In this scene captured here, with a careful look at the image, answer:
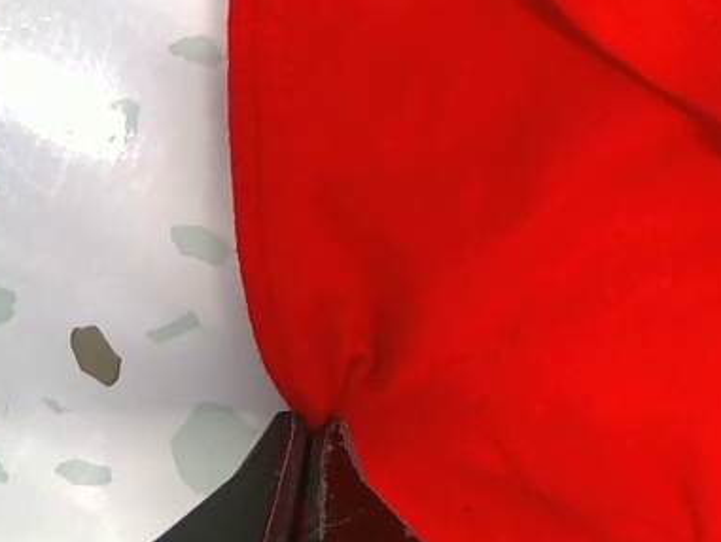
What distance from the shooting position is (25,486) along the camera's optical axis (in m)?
0.155

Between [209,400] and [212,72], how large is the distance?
6.6 cm

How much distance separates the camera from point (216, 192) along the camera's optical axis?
137 millimetres

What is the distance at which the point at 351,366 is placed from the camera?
148mm

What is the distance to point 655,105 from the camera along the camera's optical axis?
0.448 feet

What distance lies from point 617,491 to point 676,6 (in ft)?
0.345

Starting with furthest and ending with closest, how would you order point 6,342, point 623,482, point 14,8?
1. point 623,482
2. point 6,342
3. point 14,8

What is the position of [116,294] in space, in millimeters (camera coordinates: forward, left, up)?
(142, 47, -5)

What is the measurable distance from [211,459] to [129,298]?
4.1 centimetres

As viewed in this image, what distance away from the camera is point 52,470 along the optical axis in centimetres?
15.5

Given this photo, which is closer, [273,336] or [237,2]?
[237,2]

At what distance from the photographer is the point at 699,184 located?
145 mm

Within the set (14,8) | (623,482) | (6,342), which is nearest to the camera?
(14,8)

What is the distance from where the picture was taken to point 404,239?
0.141 meters

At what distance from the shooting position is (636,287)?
0.496ft

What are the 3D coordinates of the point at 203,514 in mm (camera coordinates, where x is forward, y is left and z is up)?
(92, 20, -31)

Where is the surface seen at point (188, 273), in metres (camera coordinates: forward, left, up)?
(0.142, 0.033, -0.001)

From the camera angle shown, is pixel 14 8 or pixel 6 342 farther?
pixel 6 342

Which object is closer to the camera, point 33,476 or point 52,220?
point 52,220

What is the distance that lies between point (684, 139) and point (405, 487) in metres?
0.090

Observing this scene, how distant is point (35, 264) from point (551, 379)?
106 mm

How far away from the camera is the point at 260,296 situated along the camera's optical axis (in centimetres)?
14.2

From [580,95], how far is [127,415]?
109 millimetres
